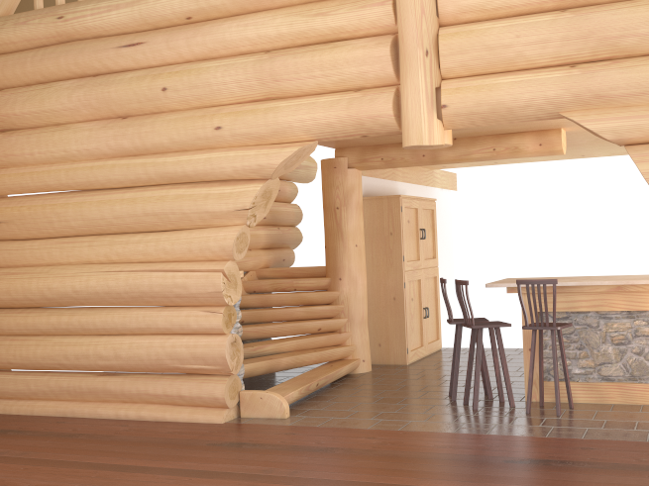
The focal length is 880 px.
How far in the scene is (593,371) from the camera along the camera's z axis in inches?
357

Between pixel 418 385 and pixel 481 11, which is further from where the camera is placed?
pixel 418 385

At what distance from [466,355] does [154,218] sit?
5.85m

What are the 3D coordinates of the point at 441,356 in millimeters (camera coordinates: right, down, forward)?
(1742, 1700, 13096)

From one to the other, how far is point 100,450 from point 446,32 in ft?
15.9

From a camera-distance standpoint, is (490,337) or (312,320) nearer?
(490,337)

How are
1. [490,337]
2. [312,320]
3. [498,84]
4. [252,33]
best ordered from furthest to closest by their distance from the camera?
[312,320] → [490,337] → [252,33] → [498,84]

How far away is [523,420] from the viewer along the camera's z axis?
328 inches

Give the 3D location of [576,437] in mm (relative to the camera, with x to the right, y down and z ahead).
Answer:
(2159, 1667, 7538)

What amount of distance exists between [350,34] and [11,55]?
4.06 metres

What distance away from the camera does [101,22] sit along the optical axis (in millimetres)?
9338

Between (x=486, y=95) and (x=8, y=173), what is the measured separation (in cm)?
545

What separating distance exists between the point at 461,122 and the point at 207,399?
371 cm

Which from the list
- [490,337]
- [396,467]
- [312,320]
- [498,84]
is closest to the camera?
[396,467]

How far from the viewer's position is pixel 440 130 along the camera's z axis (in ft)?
26.0

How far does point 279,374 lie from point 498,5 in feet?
20.0

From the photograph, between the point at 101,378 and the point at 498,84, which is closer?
the point at 498,84

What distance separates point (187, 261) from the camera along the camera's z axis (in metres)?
9.11

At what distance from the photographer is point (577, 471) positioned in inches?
253

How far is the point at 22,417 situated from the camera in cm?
956

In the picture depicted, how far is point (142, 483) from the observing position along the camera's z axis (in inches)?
260

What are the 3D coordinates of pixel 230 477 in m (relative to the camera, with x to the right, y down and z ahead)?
(-0.72, 1.79, 6.66)

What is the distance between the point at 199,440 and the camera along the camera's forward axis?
7991 millimetres
